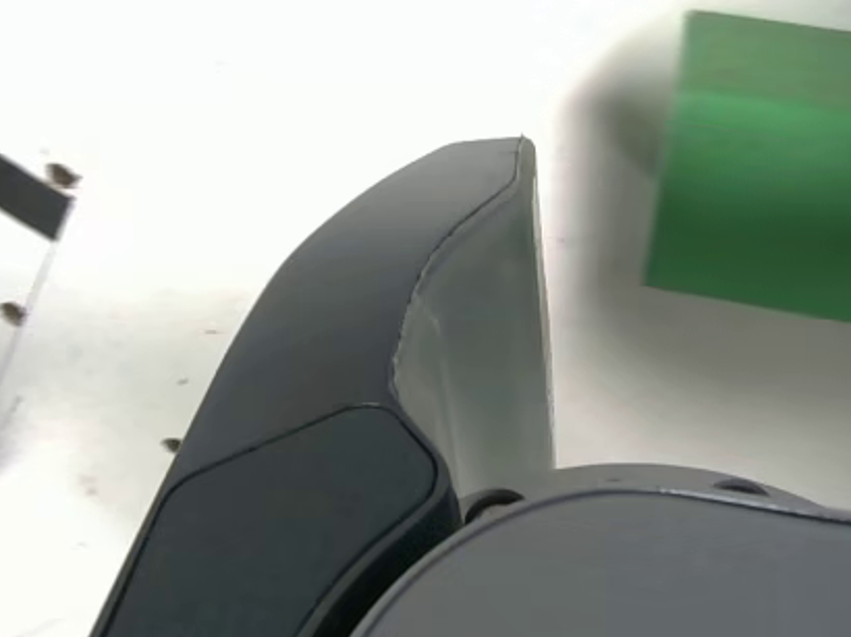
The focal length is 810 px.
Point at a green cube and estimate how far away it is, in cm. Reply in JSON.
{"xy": [802, 125], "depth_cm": 12.8}
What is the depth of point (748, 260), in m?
0.14
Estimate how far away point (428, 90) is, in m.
0.18
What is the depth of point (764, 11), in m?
0.16
